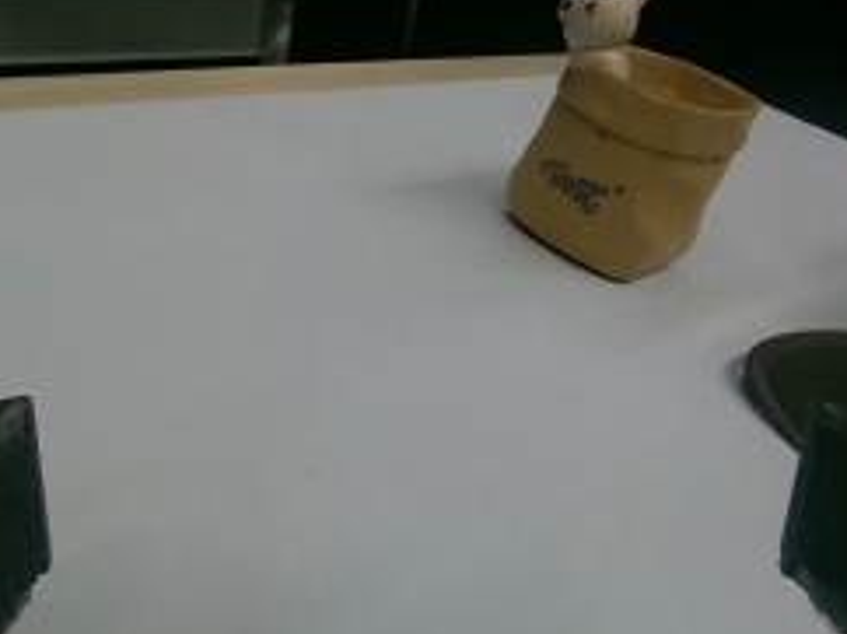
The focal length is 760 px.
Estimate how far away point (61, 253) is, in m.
0.268
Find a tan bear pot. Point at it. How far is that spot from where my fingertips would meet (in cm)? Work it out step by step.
Where the fingertips would meet: pixel (411, 425), depth ≈ 11.4 cm
Tan bear pot: pixel (621, 166), depth ≈ 30.0 cm
Forward = object depth - fingertip depth = 30.0 - 11.4 = 18.6 cm
Right of the fingertips ≈ 9.9 cm
Down from the fingertips ≈ -9.0 cm
Straight-line distance = √(forward² + right² + down²) = √(18.6² + 9.9² + (-9.0)²) = 22.9 cm
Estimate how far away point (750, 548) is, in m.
0.219
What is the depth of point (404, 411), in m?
0.237
